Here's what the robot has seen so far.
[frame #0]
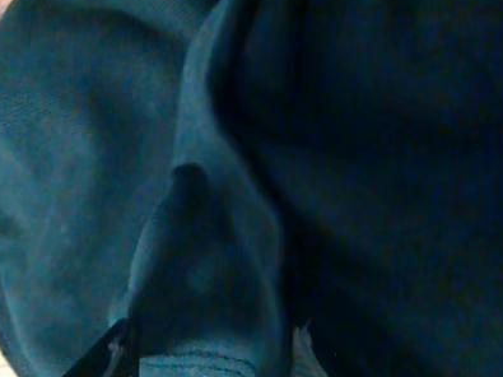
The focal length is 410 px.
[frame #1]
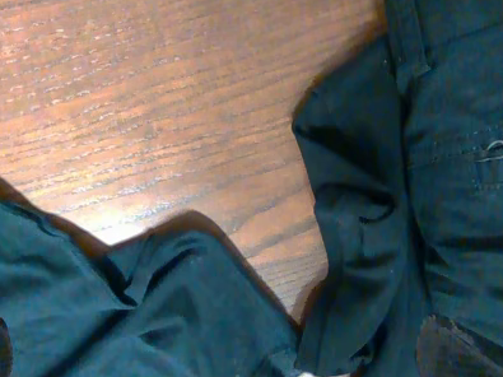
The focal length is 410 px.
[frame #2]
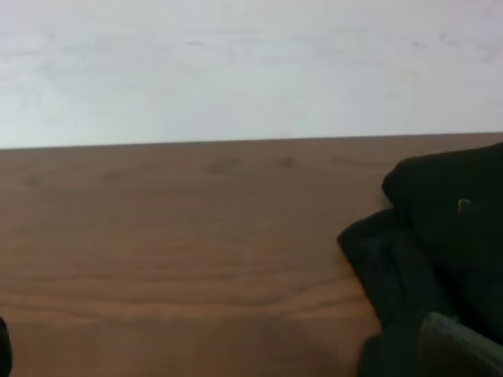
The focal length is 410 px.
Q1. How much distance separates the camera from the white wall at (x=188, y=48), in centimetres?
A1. roughly 54.8 cm

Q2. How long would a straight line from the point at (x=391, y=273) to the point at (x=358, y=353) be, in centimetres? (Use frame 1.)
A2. roughly 6.5 cm

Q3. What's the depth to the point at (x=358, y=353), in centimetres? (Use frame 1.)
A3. roughly 28.1 cm

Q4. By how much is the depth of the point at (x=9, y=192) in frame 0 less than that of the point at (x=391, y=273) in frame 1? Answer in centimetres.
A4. 13.8 cm

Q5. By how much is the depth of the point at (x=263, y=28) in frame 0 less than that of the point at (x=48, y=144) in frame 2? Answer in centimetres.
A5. 51.0 cm

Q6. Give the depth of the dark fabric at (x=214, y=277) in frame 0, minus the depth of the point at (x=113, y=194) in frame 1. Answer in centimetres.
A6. -17.5 cm

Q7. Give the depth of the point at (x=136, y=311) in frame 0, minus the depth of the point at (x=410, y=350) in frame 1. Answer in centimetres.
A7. -19.4 cm

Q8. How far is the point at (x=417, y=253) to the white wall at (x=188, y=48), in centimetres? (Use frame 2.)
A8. roughly 38.8 cm

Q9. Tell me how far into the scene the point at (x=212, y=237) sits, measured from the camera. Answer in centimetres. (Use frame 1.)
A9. roughly 27.3 cm

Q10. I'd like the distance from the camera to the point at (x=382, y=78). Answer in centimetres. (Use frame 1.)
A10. roughly 25.5 cm

